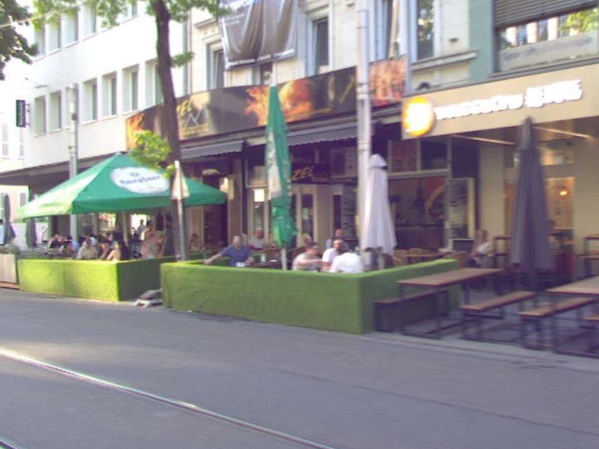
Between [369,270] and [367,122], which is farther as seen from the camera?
[367,122]

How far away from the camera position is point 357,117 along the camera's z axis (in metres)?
14.1

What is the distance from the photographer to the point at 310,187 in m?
19.0

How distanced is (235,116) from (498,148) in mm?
6634

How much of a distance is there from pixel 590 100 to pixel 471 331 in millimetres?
3892

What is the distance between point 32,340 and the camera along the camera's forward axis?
10030 mm

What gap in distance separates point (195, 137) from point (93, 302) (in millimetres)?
5035

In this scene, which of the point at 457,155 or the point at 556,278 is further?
the point at 457,155

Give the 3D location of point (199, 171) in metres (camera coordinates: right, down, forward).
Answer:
(-3.14, -1.66, 22.58)

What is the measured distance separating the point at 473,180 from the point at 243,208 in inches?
336

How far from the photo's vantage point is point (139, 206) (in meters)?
17.1

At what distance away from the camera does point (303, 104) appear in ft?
50.6

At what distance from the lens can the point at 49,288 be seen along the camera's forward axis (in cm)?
1788

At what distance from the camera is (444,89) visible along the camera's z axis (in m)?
12.4

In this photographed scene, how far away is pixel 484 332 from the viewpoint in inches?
360

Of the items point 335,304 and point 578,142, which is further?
point 578,142

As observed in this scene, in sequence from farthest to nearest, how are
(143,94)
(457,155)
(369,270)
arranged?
(143,94)
(457,155)
(369,270)

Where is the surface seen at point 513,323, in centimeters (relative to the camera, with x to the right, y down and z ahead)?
(312, 141, 985)

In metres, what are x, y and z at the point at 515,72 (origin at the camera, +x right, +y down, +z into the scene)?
(4.36, -2.98, 13.61)

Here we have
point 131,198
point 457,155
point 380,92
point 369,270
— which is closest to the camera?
point 369,270

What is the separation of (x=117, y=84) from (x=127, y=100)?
0.70 m

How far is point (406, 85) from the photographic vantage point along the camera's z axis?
13.3 metres

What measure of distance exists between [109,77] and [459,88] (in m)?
18.6
